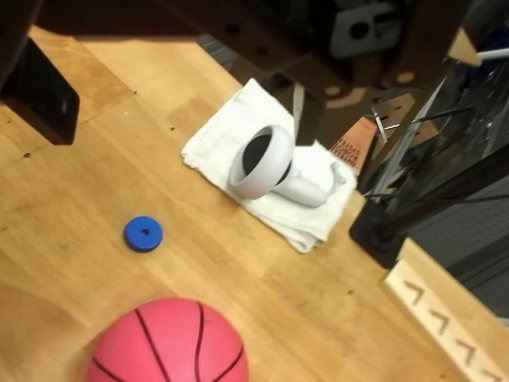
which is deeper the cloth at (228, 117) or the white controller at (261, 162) cloth
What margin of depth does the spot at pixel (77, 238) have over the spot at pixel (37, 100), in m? 0.270
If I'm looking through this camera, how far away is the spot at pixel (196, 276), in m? 0.437
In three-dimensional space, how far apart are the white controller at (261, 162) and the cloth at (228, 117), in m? 0.147
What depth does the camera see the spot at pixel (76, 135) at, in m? 0.456
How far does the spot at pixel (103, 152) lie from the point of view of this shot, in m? 0.461
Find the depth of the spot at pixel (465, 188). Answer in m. 0.447
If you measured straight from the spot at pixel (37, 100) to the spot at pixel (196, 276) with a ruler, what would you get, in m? 0.327
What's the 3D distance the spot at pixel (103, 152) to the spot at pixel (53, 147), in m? 0.050
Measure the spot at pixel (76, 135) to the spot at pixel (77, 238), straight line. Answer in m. 0.122
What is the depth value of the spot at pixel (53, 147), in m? 0.438
